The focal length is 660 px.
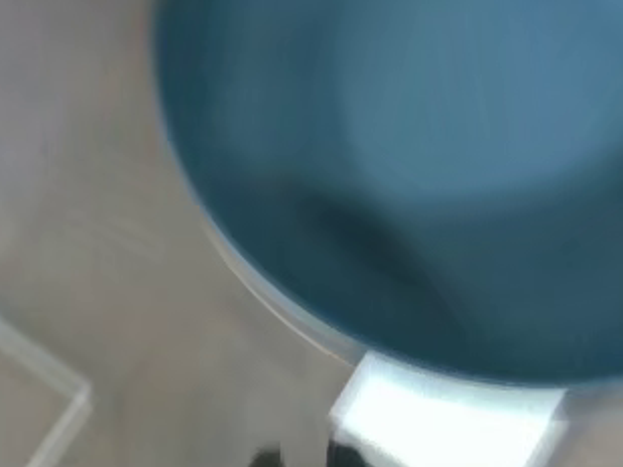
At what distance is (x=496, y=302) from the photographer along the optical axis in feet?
0.652

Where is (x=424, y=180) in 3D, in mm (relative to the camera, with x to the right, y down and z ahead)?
(38, -18, 224)

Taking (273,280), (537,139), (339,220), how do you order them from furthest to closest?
(537,139) → (339,220) → (273,280)

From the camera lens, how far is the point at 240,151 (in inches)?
8.07

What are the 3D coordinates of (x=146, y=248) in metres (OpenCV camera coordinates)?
(-0.062, 0.006, 0.242)

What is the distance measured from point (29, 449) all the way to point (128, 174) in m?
0.106

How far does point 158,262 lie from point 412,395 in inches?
4.18

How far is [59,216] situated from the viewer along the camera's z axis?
0.788ft

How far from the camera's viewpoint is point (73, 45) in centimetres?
24.8

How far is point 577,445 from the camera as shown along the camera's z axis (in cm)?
24.8

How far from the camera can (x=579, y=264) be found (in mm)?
205

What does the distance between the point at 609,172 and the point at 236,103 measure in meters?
0.127

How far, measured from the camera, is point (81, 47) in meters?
0.248

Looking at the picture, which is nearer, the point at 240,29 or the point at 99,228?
the point at 240,29

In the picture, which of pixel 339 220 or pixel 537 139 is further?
pixel 537 139

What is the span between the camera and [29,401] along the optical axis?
228 millimetres

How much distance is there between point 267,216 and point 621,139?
0.127 m

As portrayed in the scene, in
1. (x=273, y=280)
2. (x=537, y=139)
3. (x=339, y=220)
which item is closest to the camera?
(x=273, y=280)

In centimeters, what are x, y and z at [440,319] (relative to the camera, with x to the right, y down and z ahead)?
(3.7, 2.5, 19.0)

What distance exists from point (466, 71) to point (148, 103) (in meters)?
0.119

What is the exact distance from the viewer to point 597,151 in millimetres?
229

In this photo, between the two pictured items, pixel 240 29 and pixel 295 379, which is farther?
pixel 295 379
